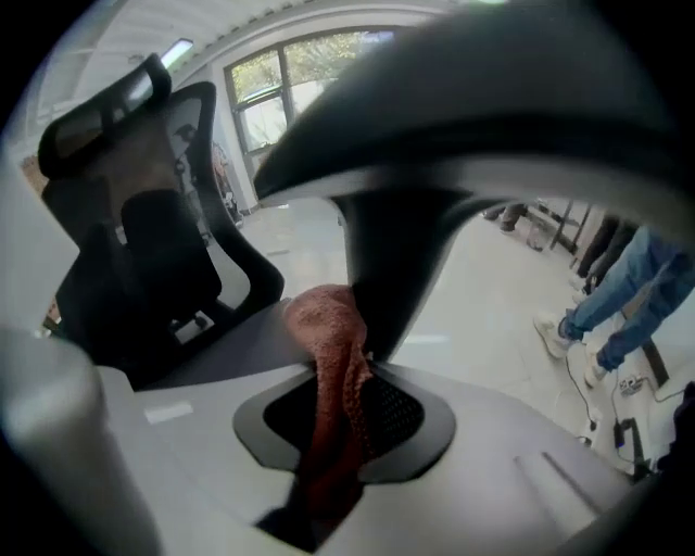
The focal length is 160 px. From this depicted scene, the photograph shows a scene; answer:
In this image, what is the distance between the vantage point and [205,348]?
0.756ft

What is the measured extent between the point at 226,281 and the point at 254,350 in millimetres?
136

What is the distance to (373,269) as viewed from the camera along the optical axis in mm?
94

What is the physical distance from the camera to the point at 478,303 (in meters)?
0.70

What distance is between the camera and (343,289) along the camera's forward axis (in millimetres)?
110

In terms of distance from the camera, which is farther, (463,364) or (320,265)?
(320,265)

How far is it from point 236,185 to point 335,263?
2465 millimetres

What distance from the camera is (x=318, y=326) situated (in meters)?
0.10

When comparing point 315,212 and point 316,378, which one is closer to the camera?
point 316,378

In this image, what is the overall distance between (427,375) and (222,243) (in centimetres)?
31.1

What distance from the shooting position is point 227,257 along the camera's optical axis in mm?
239

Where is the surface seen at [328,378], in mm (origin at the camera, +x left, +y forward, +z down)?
(12, 81, 54)

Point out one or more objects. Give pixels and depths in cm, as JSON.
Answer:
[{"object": "rust-red terry cloth", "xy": [331, 358], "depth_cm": 8.7}]

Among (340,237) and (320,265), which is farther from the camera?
(340,237)

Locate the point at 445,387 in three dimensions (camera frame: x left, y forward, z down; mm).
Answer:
(-46, 63, 51)

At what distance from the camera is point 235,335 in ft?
0.79

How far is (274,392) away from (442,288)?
0.91 m

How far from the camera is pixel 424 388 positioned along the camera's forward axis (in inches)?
2.56
